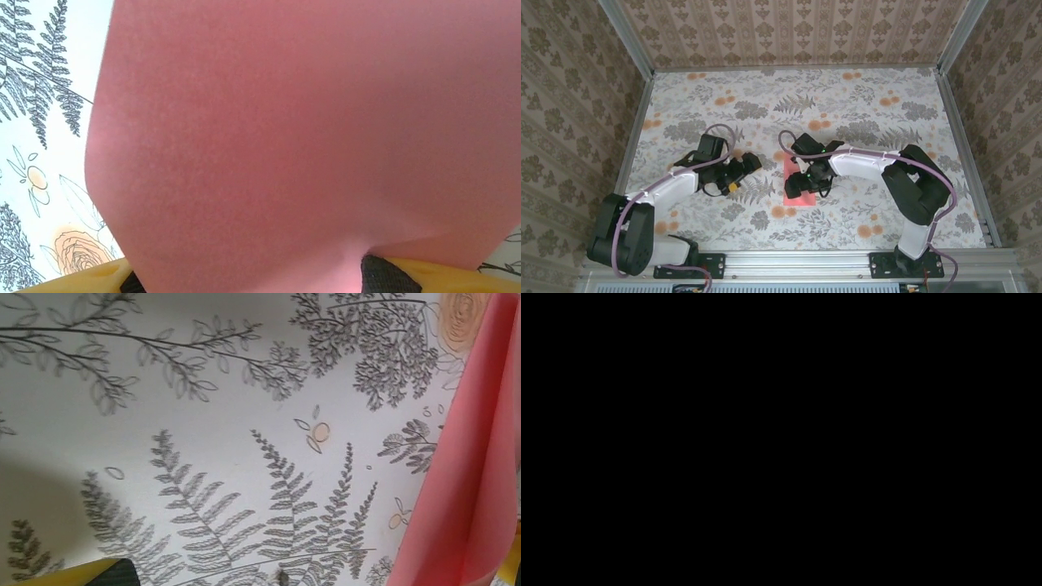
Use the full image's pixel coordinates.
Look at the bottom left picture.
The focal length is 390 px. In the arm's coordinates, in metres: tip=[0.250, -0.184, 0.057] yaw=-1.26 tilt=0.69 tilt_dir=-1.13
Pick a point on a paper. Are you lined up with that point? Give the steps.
Paper: pixel (484, 452)
Going straight down, the gripper lands at: (237, 501)
Offset right in the image ~ 0.152 m
Offset up in the image ~ -0.027 m, ignoring height (the point only appears above the landing spot because of the viewpoint)
Image right, in the arm's axes = (cos(yaw), sin(yaw)) = (cos(-1.26), sin(-1.26)) = (0.306, -0.952)
Image up, in the arm's axes = (-sin(yaw), cos(yaw)) = (0.952, 0.306)
Move = offset right * image right + offset up * image up = 0.152 * (0.306, -0.952) + (-0.027) * (0.952, 0.306) = (0.021, -0.153) m
Target = tip + move = (0.250, -0.184) + (0.021, -0.153) = (0.271, -0.337) m
Distance to move = sqrt(0.021**2 + (-0.153)**2) = 0.154 m
Lined up (within 0.02 m)? 0.154 >= 0.02, so no
